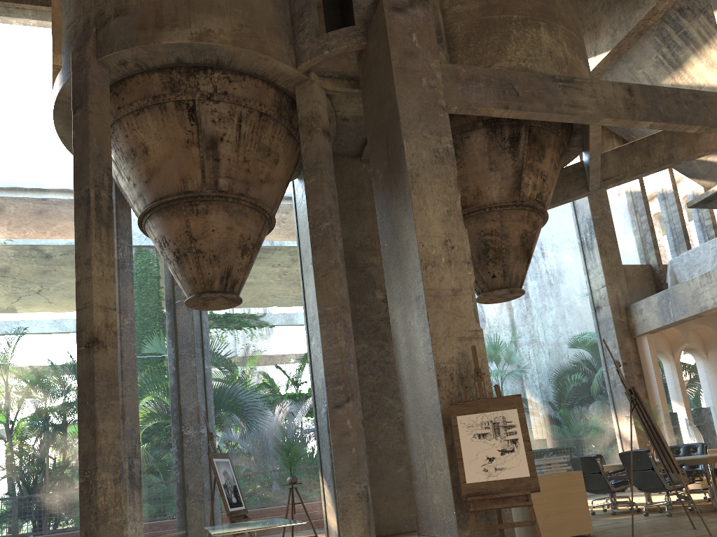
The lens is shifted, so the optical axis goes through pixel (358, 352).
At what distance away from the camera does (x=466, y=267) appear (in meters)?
6.76

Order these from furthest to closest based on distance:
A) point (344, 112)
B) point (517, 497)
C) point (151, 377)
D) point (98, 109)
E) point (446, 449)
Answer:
point (151, 377) → point (344, 112) → point (98, 109) → point (446, 449) → point (517, 497)

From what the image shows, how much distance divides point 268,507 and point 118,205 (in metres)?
35.5

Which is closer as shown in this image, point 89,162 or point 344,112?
point 89,162

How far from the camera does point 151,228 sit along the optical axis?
8702 millimetres

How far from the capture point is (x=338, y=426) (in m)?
7.52

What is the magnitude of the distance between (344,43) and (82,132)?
11.3ft

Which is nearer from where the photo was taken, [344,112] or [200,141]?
[200,141]

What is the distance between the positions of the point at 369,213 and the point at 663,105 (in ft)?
15.9

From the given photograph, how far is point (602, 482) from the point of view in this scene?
29.5 feet

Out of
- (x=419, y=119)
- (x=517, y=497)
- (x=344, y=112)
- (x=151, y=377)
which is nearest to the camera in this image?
(x=517, y=497)

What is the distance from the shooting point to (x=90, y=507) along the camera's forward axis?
6.46 metres

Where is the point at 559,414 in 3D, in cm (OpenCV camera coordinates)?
(1745, 552, 5352)

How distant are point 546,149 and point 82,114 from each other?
266 inches

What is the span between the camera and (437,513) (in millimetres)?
6461

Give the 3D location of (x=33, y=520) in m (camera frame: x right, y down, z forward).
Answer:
(-18.06, 9.42, 34.24)

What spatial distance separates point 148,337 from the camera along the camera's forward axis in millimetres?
44254

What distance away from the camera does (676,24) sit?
40.5ft

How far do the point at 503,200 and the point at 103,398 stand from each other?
6565mm

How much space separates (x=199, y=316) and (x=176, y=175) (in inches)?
146

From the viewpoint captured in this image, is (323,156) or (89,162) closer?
(89,162)

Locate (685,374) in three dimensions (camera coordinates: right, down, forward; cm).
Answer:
(2900, 203, 5451)

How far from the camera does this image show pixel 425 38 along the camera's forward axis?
7.33m
